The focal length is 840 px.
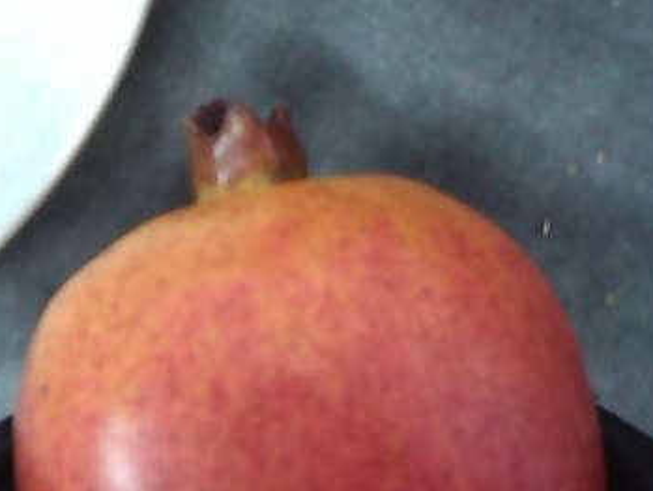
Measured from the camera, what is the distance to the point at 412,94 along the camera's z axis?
14.8cm

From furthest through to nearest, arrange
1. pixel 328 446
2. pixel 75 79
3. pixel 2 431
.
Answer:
pixel 75 79, pixel 2 431, pixel 328 446

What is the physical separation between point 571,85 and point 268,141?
6.4cm

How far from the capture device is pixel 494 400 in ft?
0.279

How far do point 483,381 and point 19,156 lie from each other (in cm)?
9.0

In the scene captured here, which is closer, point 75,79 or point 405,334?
point 405,334

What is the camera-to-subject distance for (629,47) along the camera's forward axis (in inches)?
5.71

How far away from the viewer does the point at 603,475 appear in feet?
0.326

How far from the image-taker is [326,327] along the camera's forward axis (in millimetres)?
84

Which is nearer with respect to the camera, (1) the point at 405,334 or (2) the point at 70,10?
(1) the point at 405,334

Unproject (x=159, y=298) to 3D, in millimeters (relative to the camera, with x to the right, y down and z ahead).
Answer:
(-17, 6, 88)

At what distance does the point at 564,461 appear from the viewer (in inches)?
3.48

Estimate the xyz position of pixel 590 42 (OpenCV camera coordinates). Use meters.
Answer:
(0.045, -0.035, 0.145)

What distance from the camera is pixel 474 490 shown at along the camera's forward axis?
0.082m

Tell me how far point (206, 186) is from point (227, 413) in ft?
0.122

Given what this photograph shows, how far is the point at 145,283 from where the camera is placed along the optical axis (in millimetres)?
90

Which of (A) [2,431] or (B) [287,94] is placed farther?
(B) [287,94]

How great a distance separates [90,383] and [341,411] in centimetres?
2.6

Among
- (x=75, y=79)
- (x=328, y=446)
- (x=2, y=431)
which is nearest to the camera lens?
(x=328, y=446)

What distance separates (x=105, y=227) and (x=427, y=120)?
6.1 cm

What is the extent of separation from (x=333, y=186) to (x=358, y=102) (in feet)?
0.170

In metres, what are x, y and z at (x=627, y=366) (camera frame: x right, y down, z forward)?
(0.052, 0.021, 0.147)

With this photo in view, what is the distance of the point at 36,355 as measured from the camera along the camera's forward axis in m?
0.097
